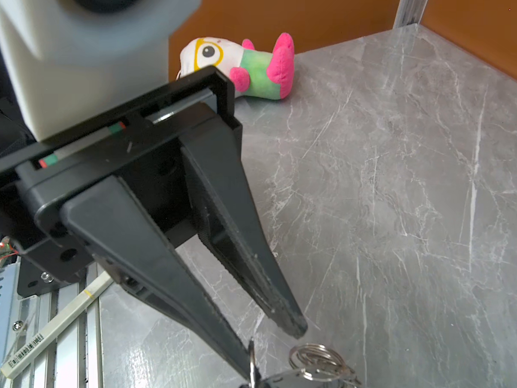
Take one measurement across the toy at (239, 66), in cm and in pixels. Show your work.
True size ~ 17.7 cm
Edges: (181, 66), (294, 66)
Size in the image = 294 - 181 = 113 px
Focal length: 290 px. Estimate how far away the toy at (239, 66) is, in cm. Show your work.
Distance = focal length * true size / size in the image = 290 * 17.7 / 113 = 45.4 cm
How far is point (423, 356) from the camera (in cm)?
26.1
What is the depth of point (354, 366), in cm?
25.9
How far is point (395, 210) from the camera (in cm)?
35.4
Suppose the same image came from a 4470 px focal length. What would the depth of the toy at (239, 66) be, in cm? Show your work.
Distance = focal length * true size / size in the image = 4470 * 17.7 / 113 = 700.2 cm
